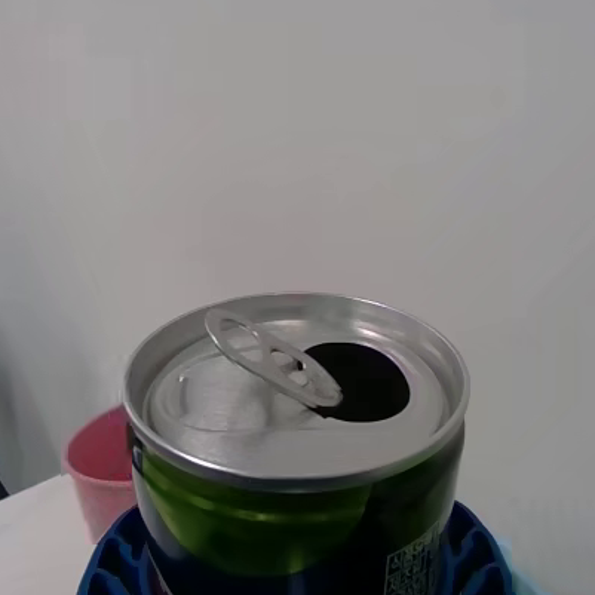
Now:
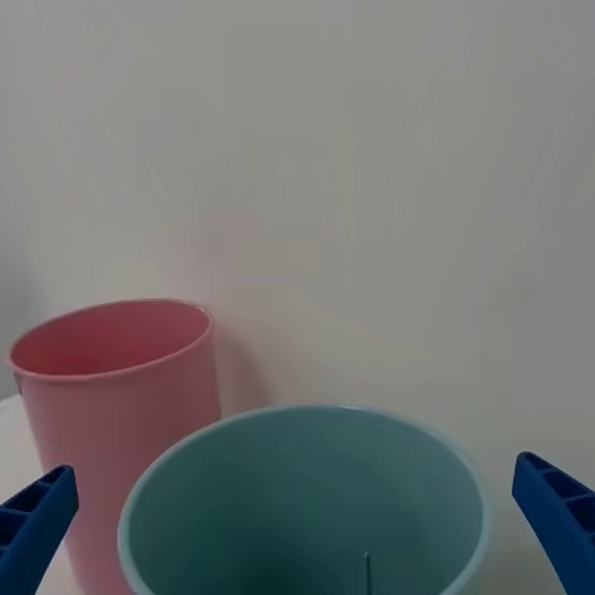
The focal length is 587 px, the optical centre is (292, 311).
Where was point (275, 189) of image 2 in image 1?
[321, 268]
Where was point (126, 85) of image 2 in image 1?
[171, 165]
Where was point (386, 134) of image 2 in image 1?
[434, 218]
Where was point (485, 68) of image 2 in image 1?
[537, 154]
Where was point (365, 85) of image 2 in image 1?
[410, 169]
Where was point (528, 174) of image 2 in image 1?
[590, 262]
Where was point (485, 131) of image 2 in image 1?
[540, 217]
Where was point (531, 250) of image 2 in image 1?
out of view
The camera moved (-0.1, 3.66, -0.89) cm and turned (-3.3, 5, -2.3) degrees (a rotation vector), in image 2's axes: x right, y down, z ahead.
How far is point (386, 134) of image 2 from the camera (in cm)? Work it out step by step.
Match in image 1: (434, 218)
Lens distortion: small
Corrected for the turn = (434, 218) rotated by (3.3, -5, 2.3) degrees = (386, 190)
Disparity in y = 190 - 134 = 56 px
Pixels from centre = 190 - 311 = -121 px
Depth = (focal length · move down - pixels from centre · move ahead) / disparity = (587 · 3.66 - (-121) · (-0.89)) / 56 = (2148.42 - 107.69) / 56 = 2040.73 / 56 = 36.4 cm
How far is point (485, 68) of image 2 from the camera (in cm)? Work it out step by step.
Match in image 1: (537, 154)
Lens distortion: small
Corrected for the turn = (537, 154) rotated by (3.3, -5, 2.3) degrees = (489, 132)
Disparity in y = 132 - 68 = 64 px
Pixels from centre = 132 - 311 = -179 px
Depth = (focal length · move down - pixels from centre · move ahead) / disparity = (587 · 3.66 - (-179) · (-0.89)) / 64 = (2148.42 - 159.31) / 64 = 1989.11 / 64 = 31.1 cm
